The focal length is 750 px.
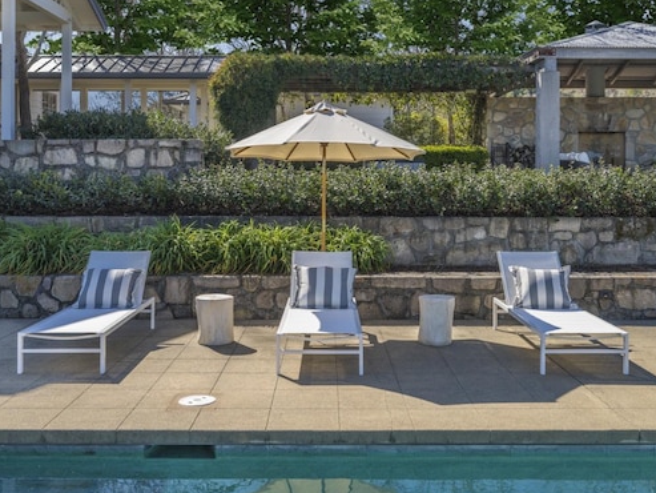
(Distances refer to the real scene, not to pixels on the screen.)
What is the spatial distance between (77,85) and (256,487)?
1822cm

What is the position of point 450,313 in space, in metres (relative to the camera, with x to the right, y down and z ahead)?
(1.22, 0.67, 7.58)

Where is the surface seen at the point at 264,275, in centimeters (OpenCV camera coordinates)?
(-76, 34, 893)

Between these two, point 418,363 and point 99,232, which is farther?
point 99,232

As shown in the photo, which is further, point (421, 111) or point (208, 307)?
point (421, 111)

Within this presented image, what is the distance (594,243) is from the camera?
1005 cm

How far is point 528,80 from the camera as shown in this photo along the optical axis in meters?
16.0

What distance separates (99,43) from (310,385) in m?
20.8

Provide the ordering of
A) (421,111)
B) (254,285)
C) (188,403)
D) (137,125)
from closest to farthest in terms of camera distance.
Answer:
(188,403) < (254,285) < (137,125) < (421,111)

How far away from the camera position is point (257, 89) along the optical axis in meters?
15.2

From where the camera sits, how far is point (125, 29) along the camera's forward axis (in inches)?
942

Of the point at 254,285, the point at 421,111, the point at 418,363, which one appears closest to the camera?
the point at 418,363

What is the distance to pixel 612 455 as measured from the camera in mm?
4989

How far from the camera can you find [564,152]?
19.1 meters

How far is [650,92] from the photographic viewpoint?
110 ft

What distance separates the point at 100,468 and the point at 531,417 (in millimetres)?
2929

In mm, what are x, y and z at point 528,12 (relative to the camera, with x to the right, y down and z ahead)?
(5749, -6688, 21638)

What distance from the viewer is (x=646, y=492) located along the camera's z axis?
4.60m

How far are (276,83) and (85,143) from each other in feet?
18.0

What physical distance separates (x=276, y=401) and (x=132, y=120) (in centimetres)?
788

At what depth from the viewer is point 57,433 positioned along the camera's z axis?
16.2ft

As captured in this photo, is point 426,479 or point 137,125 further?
point 137,125

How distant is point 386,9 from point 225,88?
7.89 metres
